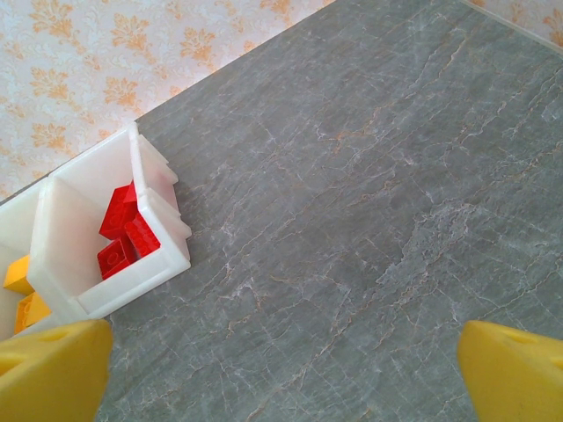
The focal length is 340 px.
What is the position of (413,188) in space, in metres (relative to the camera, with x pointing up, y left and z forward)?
(0.017, -0.110, 0.296)

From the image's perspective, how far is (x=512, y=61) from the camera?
0.328 m

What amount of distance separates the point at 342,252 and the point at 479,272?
0.102 m

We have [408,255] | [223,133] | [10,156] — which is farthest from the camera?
[10,156]

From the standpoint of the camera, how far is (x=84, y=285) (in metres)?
0.334

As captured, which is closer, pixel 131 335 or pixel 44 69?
pixel 131 335

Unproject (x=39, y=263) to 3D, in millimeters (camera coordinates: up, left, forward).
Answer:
(-49, 221, 306)

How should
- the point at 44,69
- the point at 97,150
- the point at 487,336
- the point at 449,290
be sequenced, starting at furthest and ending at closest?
the point at 44,69, the point at 97,150, the point at 449,290, the point at 487,336

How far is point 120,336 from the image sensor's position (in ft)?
1.086

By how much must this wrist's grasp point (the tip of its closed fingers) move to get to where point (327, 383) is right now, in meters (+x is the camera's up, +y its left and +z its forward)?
(-0.088, -0.029, 0.146)

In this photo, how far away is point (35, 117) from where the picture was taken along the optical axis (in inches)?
20.82

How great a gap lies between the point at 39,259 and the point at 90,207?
0.344ft

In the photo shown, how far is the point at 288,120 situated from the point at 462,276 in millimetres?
253

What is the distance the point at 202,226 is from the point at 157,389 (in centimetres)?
15.6

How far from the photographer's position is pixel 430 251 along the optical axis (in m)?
0.261

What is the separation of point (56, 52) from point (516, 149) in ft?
1.886

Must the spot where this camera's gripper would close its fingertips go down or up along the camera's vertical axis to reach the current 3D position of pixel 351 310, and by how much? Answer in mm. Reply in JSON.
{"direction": "down", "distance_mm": 43}

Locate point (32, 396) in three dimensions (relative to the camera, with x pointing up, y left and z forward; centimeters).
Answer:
(-3.6, 4.9, 6.6)

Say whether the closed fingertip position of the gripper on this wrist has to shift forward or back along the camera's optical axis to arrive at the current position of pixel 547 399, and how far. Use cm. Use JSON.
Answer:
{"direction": "back", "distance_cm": 3.0}

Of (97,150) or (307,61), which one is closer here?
(97,150)

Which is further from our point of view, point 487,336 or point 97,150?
point 97,150

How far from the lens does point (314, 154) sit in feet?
1.185

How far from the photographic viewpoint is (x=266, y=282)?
0.989 feet

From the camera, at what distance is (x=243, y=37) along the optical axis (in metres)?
0.538

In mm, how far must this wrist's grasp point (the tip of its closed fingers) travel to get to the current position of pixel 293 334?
185

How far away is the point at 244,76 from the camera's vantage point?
0.496 meters

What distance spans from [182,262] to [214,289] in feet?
0.127
